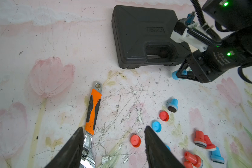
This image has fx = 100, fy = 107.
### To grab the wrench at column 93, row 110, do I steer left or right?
Left.

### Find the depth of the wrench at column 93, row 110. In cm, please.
About 25.5 cm.

